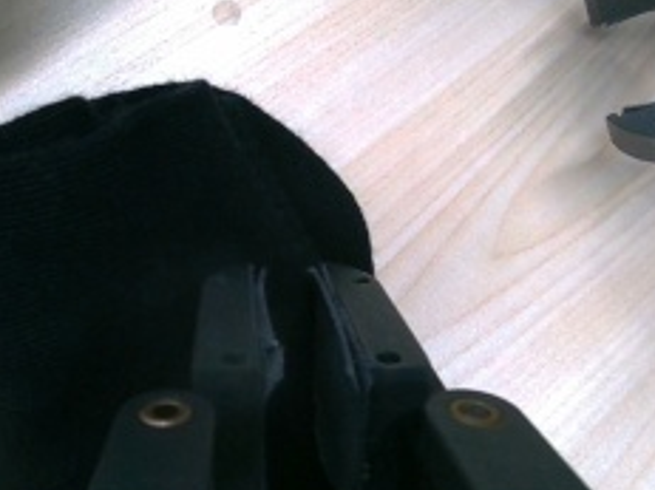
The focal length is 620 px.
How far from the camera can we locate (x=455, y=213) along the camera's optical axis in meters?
0.152

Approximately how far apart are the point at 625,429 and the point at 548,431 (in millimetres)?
22

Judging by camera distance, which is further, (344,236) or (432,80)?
(432,80)

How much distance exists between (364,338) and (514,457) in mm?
25

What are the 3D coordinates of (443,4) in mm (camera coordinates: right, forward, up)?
(27, 159, 58)

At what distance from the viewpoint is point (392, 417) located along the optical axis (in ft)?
0.252

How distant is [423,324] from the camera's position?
145mm

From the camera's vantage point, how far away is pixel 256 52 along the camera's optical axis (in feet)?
0.453

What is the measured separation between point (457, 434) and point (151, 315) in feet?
0.170

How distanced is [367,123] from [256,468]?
93 mm

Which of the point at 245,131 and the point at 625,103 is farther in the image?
the point at 625,103

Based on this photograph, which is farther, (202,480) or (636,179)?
(636,179)

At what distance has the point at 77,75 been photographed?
0.122 m

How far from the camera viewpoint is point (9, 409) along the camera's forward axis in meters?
0.089

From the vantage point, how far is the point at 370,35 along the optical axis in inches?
5.90

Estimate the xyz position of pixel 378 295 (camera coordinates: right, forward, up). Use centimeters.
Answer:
(0.7, 9.4, -0.8)

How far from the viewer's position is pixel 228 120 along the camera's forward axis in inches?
4.08

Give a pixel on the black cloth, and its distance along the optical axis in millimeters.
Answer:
[94,307], 94 millimeters
